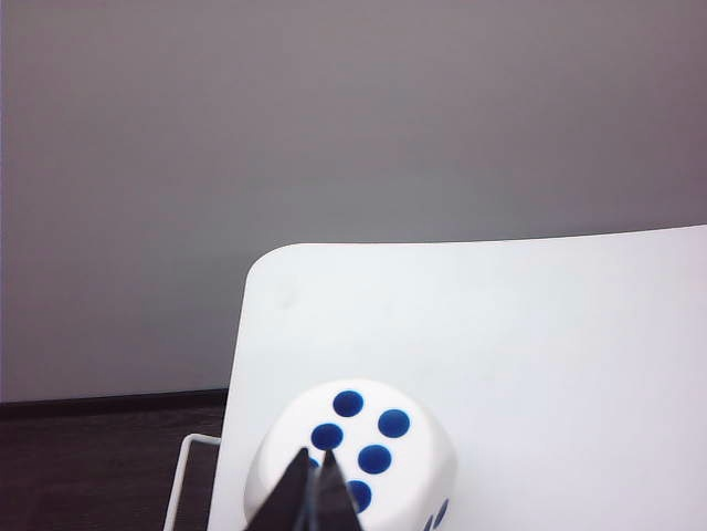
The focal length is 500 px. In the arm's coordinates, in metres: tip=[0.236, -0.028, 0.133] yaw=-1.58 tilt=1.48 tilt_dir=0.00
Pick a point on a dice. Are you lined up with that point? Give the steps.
Dice: pixel (393, 450)
Spot straight below the gripper: below the image
Gap right in the image ≈ 0.014 m
Gap up in the image ≈ 0.081 m
Image right, in the arm's axes = (cos(yaw), sin(yaw)) = (cos(-1.58), sin(-1.58)) = (-0.009, -1.000)
Image up, in the arm's axes = (-sin(yaw), cos(yaw)) = (1.000, -0.009)
Move = gap right * image right + gap up * image up = 0.014 * (-0.009, -1.000) + 0.081 * (1.000, -0.009) = (0.081, -0.015) m
Goal = tip + move = (0.236, -0.028) + (0.081, -0.015) = (0.317, -0.043) m
Distance to move = sqrt(0.081^2 + (-0.015)^2) = 0.082 m
Lined up (within 0.02 m)? 0.082 >= 0.02, so no
